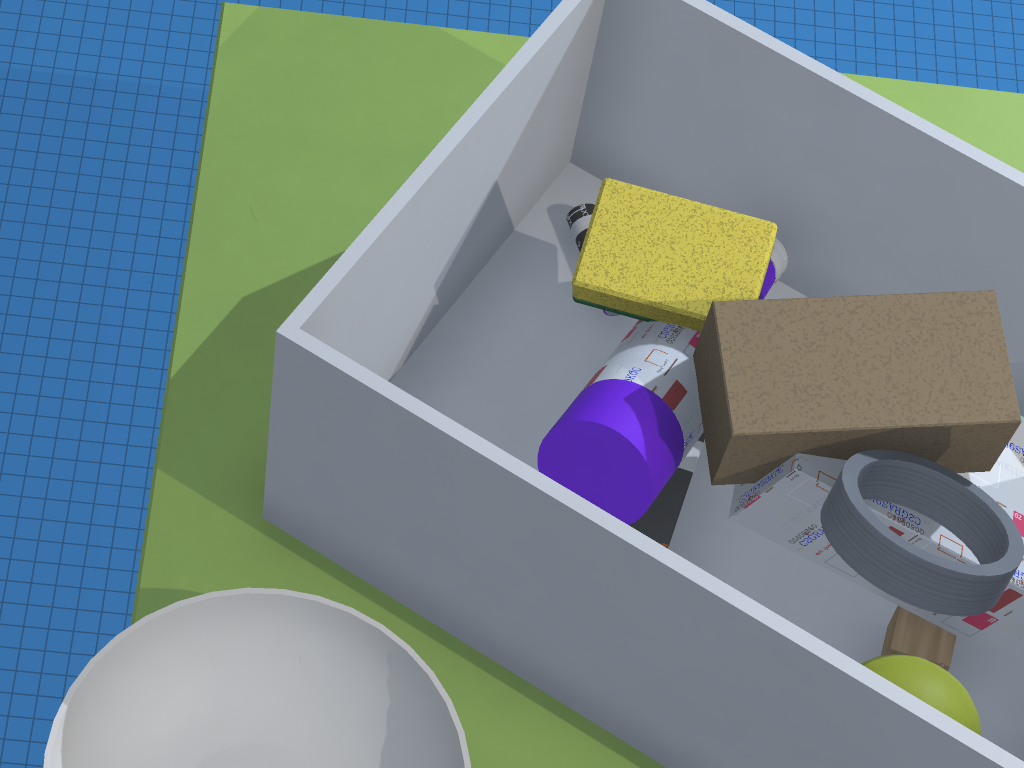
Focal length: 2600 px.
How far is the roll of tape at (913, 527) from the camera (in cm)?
116.3
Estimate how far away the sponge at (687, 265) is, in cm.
128.6
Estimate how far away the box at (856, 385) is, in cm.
123.8
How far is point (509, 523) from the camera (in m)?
1.198
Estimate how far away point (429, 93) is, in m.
1.500
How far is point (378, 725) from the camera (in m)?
1.258
